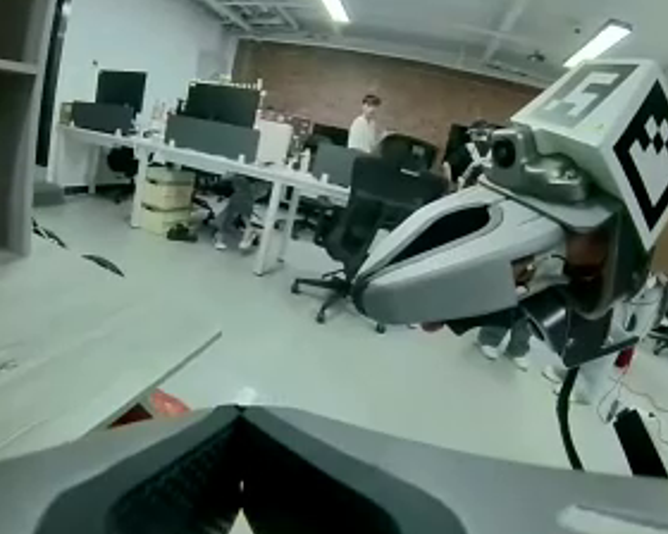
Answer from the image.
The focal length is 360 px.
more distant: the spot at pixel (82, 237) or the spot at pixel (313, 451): The spot at pixel (82, 237).
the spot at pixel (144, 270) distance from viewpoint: 2.06m.
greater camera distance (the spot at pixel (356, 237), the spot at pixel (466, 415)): The spot at pixel (356, 237).
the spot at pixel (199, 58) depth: 4.19m.
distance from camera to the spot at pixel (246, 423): 0.10m.
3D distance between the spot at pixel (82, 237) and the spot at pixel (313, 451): 2.80m.
